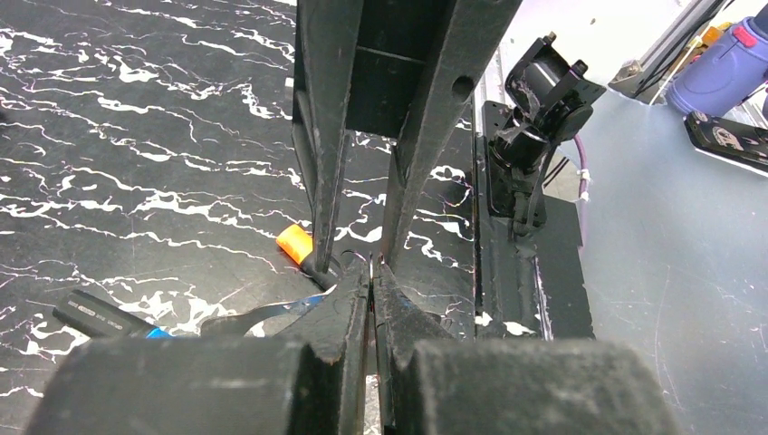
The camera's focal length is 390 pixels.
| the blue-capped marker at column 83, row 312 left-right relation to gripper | Left |
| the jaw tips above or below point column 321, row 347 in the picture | Above |
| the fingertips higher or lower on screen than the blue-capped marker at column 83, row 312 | Higher |
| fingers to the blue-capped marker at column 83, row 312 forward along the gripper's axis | 49 millimeters |
